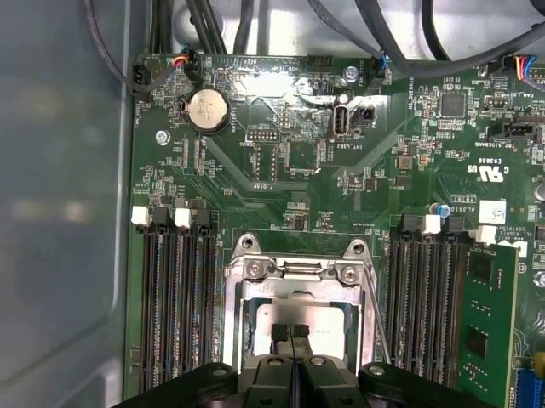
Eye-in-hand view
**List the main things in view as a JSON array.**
["green circuit board", "coin cell battery", "memory slots", "green memory module", "metal CPU socket frame", "cables", "black gripper"]

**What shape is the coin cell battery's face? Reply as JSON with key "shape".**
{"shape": "round"}

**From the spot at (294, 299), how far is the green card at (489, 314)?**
The distance of the spot at (294, 299) from the green card at (489, 314) is about 3.4 inches.

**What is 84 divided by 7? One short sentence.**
84 divided by 7 is 12.

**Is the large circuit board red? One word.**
No

